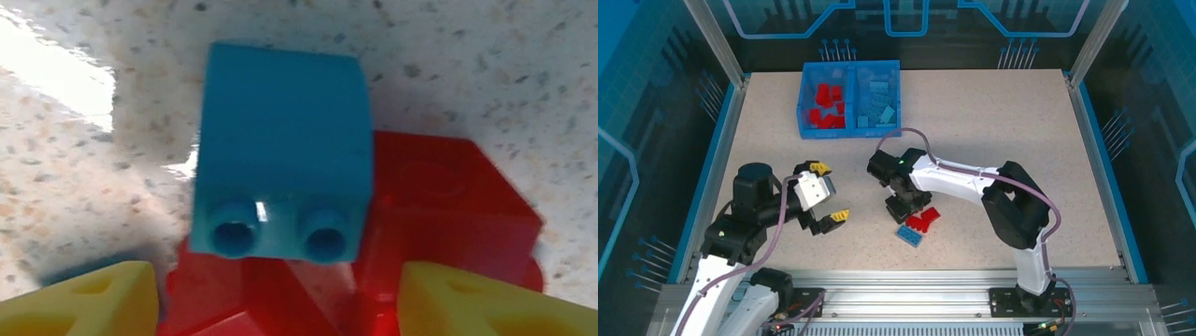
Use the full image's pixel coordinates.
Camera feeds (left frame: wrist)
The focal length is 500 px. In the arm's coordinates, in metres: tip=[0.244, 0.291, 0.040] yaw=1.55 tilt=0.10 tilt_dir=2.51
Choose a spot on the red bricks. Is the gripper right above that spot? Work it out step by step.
Red bricks: pixel (448, 216)
Spot straight below the gripper: (267, 198)
Offset right in the image: about 0.031 m
Offset up in the image: about 0.015 m, after correcting for the viewing angle (in raw pixels, the point is below the landing spot)
Image right, in the arm's axes = (cos(yaw), sin(yaw)) = (cos(1.55), sin(1.55)) = (0.021, 1.000)
Image up, in the arm's axes = (-sin(yaw), cos(yaw)) = (-1.000, 0.021)
Move = offset right * image right + offset up * image up = 0.031 * (0.021, 1.000) + 0.015 * (-1.000, 0.021) = (-0.014, 0.031) m
Target = tip + move = (0.244, 0.291) + (-0.014, 0.031) = (0.230, 0.322) m
Distance to move = sqrt((-0.014)^2 + 0.031^2) = 0.034 m
Lined up (within 0.02 m)? 0.034 >= 0.02, so no
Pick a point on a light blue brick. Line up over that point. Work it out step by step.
Light blue brick: pixel (287, 151)
Spot straight below the gripper: (267, 198)
Offset right in the image: about 0.002 m
Offset up in the image: about 0.026 m
Image right, in the arm's axes = (cos(yaw), sin(yaw)) = (cos(1.55), sin(1.55)) = (0.021, 1.000)
Image up, in the arm's axes = (-sin(yaw), cos(yaw)) = (-1.000, 0.021)
Move = offset right * image right + offset up * image up = 0.002 * (0.021, 1.000) + 0.026 * (-1.000, 0.021) = (-0.026, 0.003) m
Target = tip + move = (0.244, 0.291) + (-0.026, 0.003) = (0.218, 0.294) m
Distance to move = sqrt((-0.026)^2 + 0.003^2) = 0.026 m
Lined up to begin with (within 0.02 m)? 0.026 >= 0.02, so no
